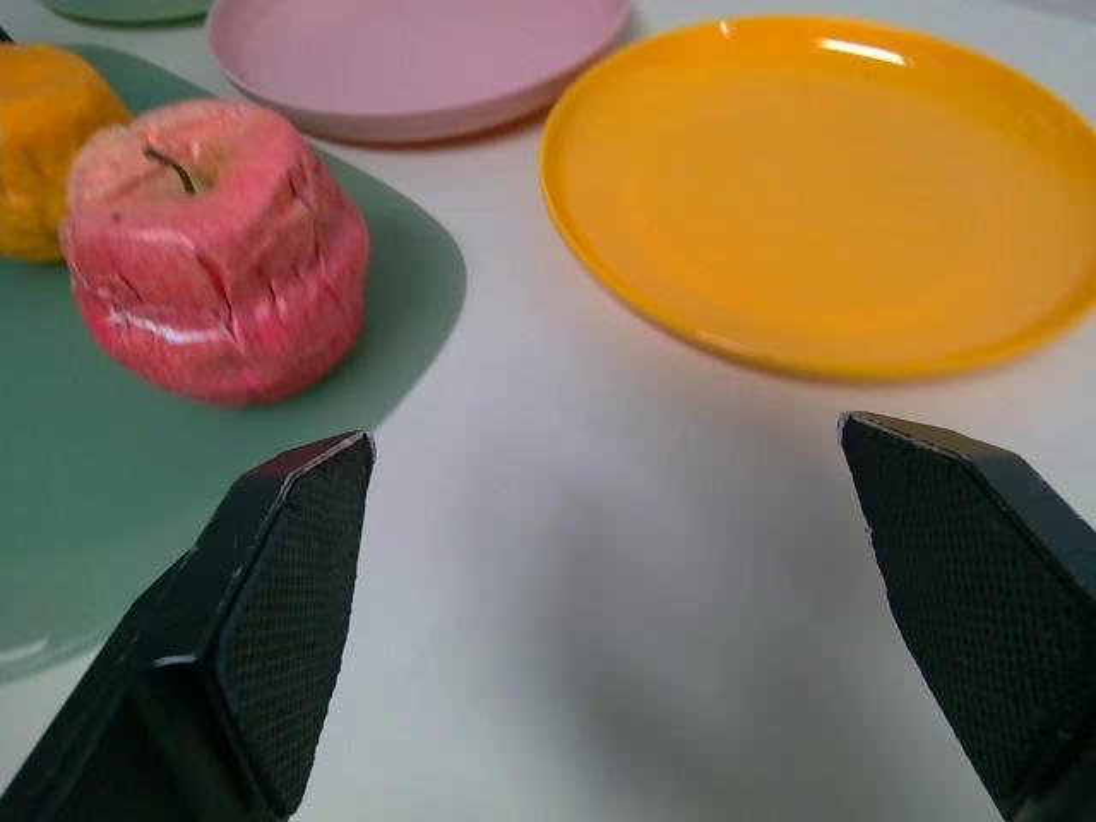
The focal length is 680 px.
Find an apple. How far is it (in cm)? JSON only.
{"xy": [214, 247], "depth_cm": 15.8}
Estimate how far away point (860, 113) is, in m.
0.283
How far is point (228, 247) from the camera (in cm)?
15.8
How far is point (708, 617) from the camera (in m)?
0.164
